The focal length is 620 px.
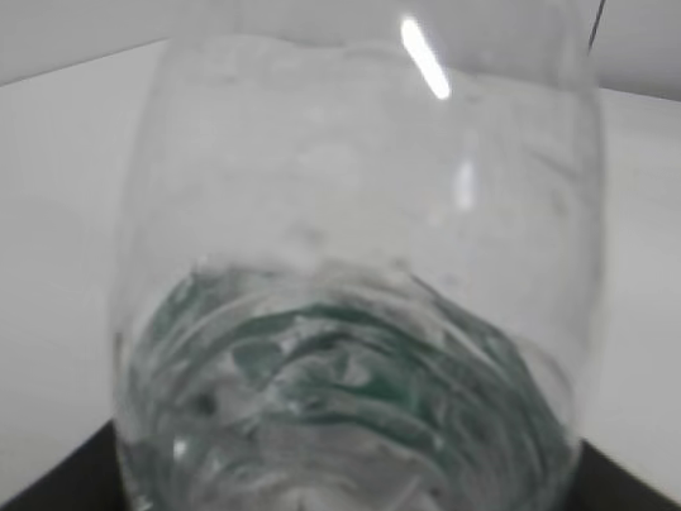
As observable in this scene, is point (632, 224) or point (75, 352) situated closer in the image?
point (75, 352)

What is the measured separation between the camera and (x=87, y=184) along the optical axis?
338 mm

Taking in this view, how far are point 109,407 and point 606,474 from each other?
16.5 centimetres

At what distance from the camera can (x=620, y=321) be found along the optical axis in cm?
28.2

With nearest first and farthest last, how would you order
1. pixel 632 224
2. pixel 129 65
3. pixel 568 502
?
pixel 568 502, pixel 632 224, pixel 129 65

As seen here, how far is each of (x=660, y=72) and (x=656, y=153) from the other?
0.640 feet

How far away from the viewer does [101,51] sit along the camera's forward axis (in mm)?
556

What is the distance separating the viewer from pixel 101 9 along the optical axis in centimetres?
54.3

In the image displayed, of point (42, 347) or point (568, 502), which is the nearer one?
point (568, 502)

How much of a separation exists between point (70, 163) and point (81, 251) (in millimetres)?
98

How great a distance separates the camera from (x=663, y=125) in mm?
530

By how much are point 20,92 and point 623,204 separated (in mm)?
420

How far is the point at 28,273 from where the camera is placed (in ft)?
0.859

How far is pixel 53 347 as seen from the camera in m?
0.226

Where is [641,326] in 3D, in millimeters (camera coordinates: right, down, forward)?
(130, 31, 279)

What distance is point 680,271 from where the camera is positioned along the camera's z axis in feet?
1.067

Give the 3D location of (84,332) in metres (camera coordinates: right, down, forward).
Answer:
(-0.098, 0.029, 0.236)

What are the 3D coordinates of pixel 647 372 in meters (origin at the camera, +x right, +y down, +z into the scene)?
(0.120, 0.046, 0.253)

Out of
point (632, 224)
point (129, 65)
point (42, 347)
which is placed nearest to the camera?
point (42, 347)

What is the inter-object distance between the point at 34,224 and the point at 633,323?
0.916 feet

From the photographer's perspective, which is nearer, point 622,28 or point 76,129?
point 76,129

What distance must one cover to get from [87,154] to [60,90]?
0.127 metres

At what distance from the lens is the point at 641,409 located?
0.234m
